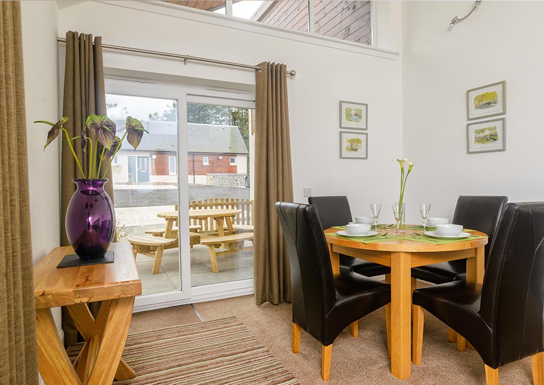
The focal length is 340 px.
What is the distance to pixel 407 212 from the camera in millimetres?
3994

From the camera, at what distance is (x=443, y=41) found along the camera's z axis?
3518mm

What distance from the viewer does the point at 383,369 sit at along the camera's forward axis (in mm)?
1942

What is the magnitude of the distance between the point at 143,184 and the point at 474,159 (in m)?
3.12

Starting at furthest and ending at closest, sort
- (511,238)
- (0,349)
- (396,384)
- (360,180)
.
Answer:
(360,180)
(396,384)
(511,238)
(0,349)

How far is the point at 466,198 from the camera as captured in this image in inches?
112

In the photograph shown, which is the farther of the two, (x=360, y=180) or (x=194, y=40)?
(x=360, y=180)

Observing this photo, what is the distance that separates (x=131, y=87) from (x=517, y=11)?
3.36 metres

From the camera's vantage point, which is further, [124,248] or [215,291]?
[215,291]

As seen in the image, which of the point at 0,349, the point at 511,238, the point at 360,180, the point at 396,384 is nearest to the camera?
the point at 0,349

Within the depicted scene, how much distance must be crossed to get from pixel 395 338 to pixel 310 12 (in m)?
3.32

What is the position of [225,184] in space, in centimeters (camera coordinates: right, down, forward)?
(-46, -8, 335)

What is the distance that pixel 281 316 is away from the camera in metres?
2.79

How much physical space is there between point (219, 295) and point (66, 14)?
104 inches

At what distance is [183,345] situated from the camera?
7.49 feet

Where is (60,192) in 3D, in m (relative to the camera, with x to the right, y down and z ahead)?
(-1.52, 0.00, 2.42)

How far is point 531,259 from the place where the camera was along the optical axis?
149 cm

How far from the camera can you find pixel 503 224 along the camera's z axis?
4.80ft

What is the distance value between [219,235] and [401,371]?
6.65 ft

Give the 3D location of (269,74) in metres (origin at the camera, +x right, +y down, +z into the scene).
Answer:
(-0.02, -1.10, 3.11)

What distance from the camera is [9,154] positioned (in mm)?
827

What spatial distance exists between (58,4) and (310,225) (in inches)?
97.0

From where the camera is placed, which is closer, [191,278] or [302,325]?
[302,325]
